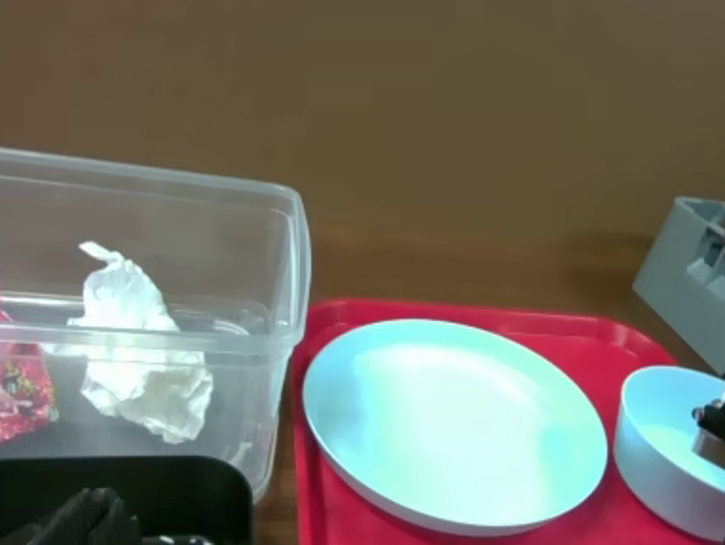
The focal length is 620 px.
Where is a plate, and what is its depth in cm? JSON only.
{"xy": [458, 428], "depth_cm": 38.4}
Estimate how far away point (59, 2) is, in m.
0.483
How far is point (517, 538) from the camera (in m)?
0.321
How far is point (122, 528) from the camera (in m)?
0.092
